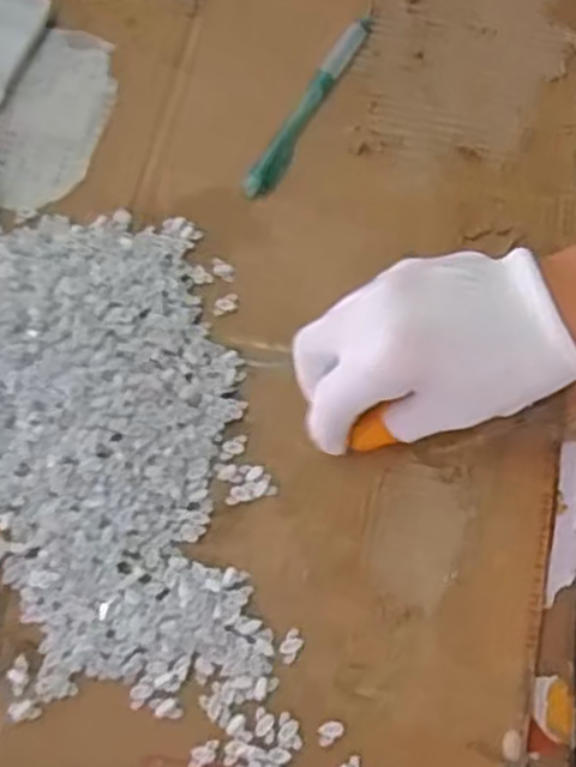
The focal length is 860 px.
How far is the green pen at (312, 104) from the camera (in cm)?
48.0
